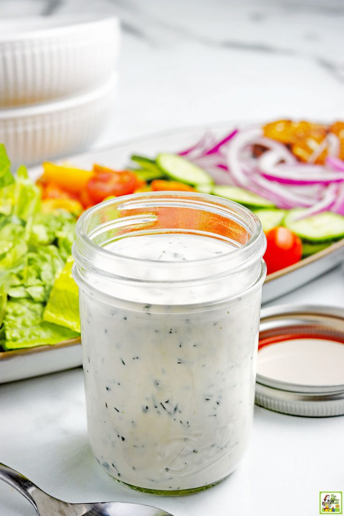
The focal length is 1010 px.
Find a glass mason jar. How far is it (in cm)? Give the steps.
Pixel: (168, 336)
Edges: (168, 194), (170, 493)
Size in the image = sqrt((170 - 168)**2 + (493 - 194)**2) = 299 px
Actual size ~ 11.5 cm
Distance from the camera = focal length * actual size / size in the image = 1010 * 11.5 / 299 = 38.8 cm
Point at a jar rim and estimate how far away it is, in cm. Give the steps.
Pixel: (183, 198)
Edges: (76, 227), (260, 225)
Size in the image = sqrt((260 - 76)**2 + (227 - 225)**2) = 184 px
Actual size ~ 7.3 cm
Distance from the camera = focal length * actual size / size in the image = 1010 * 7.3 / 184 = 40.1 cm
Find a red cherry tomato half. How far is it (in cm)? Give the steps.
Pixel: (111, 185)
Edges: (86, 190), (137, 179)
Size in the image = sqrt((137 - 86)**2 + (190 - 179)**2) = 52 px
Actual size ~ 3.0 cm
Distance from the camera = focal length * actual size / size in the image = 1010 * 3.0 / 52 = 58.3 cm
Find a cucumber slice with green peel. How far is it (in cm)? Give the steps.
Pixel: (242, 196)
Edges: (213, 188), (274, 206)
Size in the image = sqrt((274 - 213)**2 + (206 - 188)**2) = 64 px
Actual size ~ 3.8 cm
Distance from the camera = focal length * actual size / size in the image = 1010 * 3.8 / 64 = 60.0 cm
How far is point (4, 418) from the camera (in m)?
0.447
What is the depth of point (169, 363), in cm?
38.1
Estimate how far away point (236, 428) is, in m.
0.403
